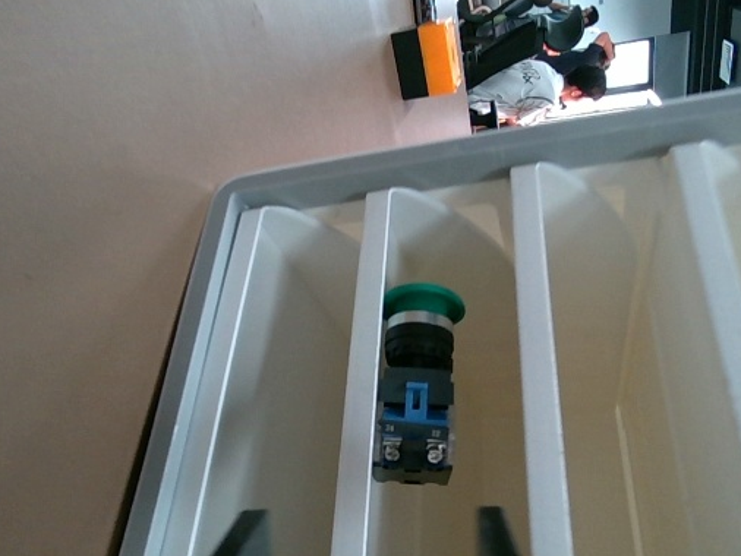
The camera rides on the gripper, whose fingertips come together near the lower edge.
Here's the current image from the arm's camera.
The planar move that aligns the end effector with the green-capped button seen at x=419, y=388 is 14 mm to the right and 32 mm up.
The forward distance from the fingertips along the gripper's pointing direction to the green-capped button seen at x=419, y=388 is 53 mm.
